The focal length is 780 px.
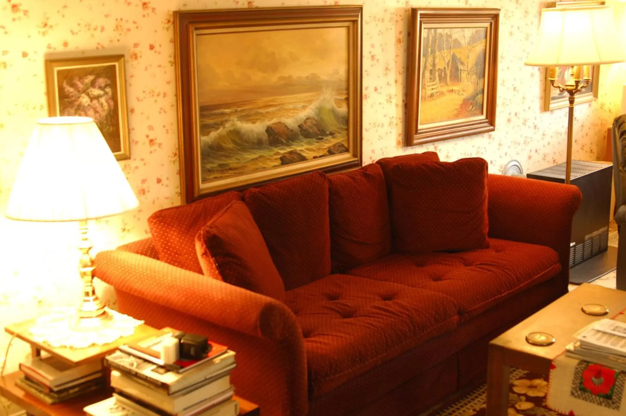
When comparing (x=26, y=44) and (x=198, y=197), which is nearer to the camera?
(x=26, y=44)

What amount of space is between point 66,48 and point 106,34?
0.58 feet

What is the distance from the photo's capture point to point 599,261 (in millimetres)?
5059

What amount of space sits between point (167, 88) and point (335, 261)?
1082 millimetres

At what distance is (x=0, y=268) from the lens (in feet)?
9.07

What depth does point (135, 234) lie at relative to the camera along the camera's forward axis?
3.17 m

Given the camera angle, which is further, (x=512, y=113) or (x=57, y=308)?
(x=512, y=113)

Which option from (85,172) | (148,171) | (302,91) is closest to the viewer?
(85,172)

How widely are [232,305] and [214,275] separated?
309 mm

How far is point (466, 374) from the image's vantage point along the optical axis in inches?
129

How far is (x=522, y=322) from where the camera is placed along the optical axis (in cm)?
287

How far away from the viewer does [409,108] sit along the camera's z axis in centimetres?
436

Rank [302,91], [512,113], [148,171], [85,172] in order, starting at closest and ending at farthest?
[85,172]
[148,171]
[302,91]
[512,113]

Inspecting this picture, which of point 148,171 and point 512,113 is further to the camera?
point 512,113

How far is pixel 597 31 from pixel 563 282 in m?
1.24

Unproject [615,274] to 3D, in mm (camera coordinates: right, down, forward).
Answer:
(1800, 397, 4604)

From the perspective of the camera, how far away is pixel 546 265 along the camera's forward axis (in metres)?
3.69

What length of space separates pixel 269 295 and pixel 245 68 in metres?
1.15

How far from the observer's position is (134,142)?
10.2 feet

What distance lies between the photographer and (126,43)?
302 centimetres

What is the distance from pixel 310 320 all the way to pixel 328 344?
245 mm

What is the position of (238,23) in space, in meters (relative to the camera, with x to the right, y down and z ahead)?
(-0.32, -0.80, 3.38)

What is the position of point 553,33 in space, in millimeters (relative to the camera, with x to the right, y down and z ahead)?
(1183, -860, 3813)
